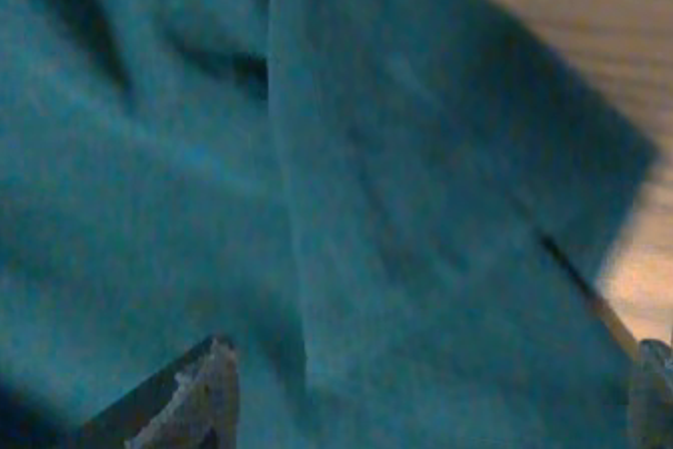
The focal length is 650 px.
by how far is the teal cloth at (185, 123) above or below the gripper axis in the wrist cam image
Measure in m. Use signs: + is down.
-0.009

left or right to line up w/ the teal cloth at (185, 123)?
left

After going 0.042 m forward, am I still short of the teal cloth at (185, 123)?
yes

